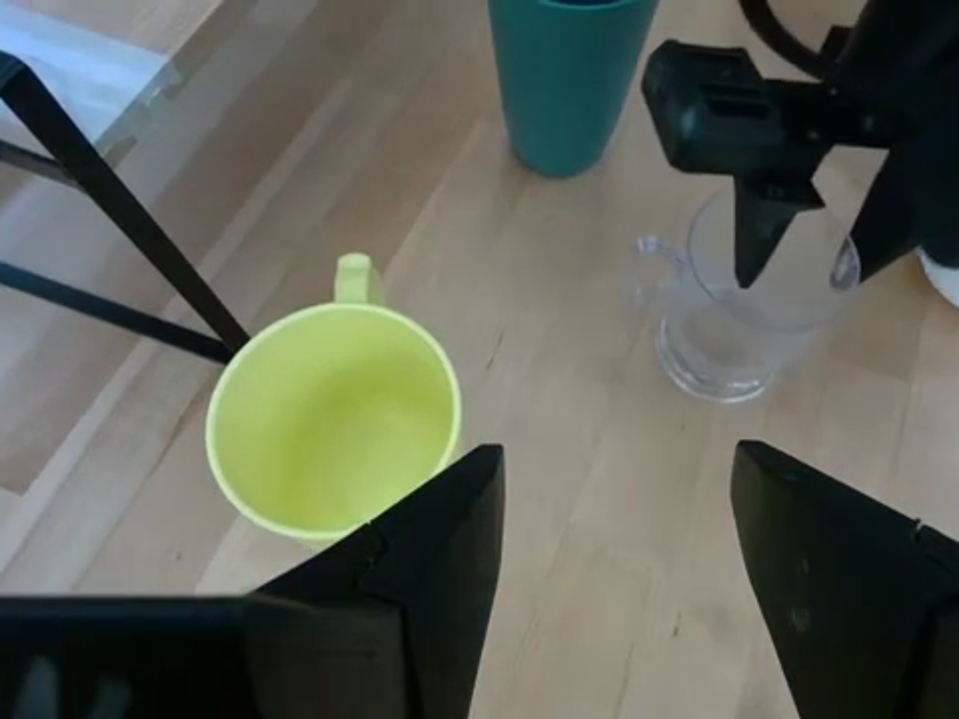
- Would it be wrong to say the gripper is to the right of the handle @ (356,286) in the wrist camera image?
- No.
- If you tore the picture into two strips with a vertical tear separating the teal-green cup @ (566,42) from the handle @ (356,286), which strip would the teal-green cup @ (566,42) be on, the left or right strip?
- Right.
